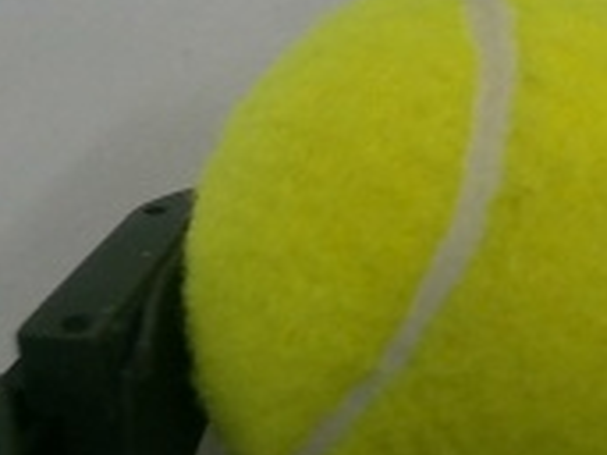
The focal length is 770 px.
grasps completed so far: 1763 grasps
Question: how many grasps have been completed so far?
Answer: 1763 grasps have been completed so far.

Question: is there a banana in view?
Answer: no, there's no banana in view.

Question: Estimate the distance between the camera and the tennis ball at column 520, row 289. Give it in inches.
Answer: 2.1

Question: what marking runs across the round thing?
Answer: a curved whitish line runs across it.

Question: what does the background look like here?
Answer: it's a plain, pale grey surface.

Question: What is the distance between the camera and pixel column 30, row 410, in inches?
Answer: 2.9

